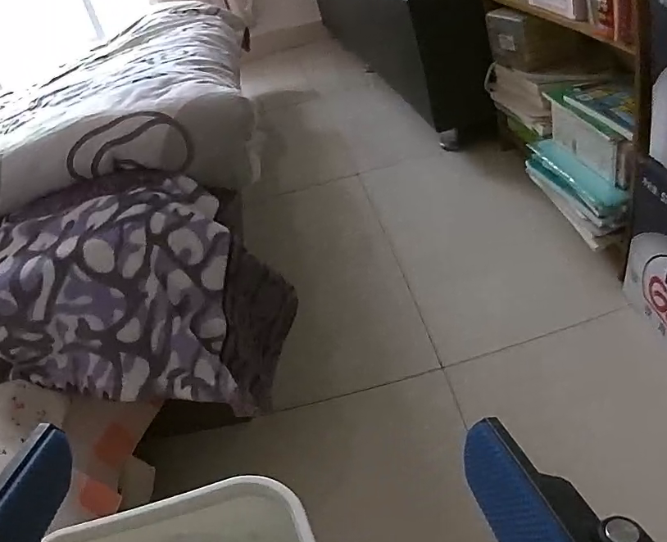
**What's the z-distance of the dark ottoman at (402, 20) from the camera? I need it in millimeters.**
977

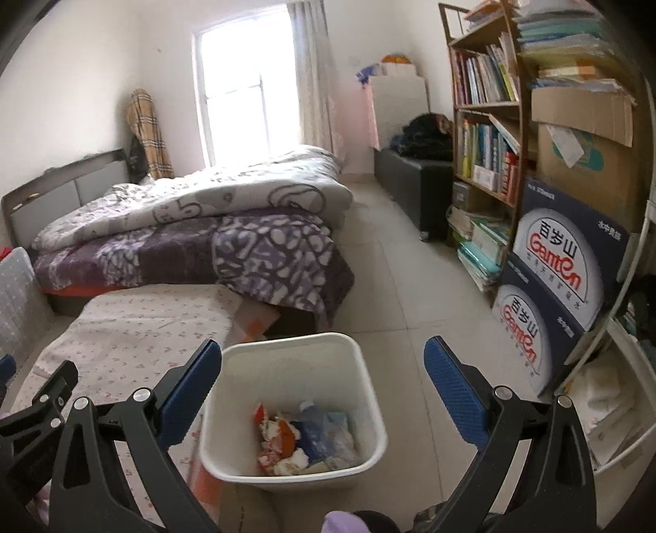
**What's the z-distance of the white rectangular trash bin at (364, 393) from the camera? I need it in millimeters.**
301

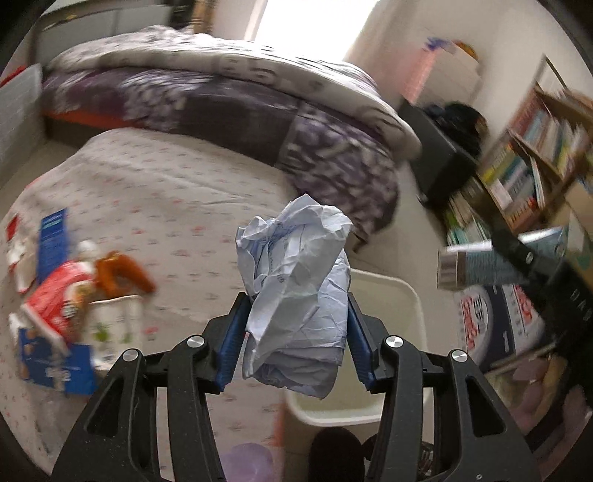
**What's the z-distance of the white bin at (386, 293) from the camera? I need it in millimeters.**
370

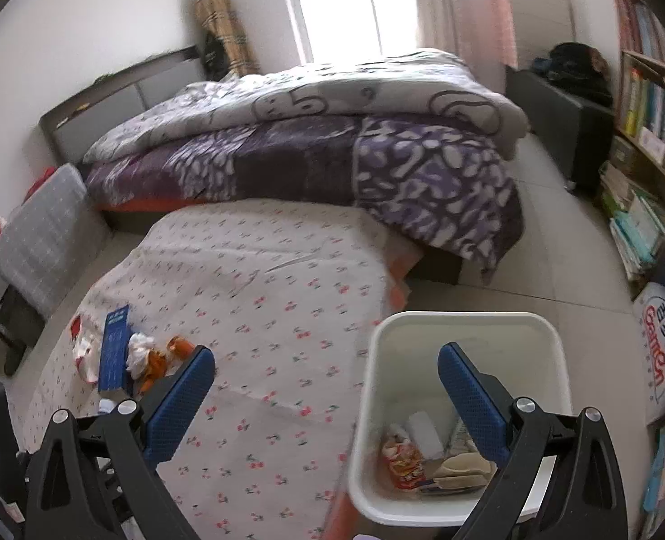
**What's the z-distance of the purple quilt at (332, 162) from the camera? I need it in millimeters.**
463

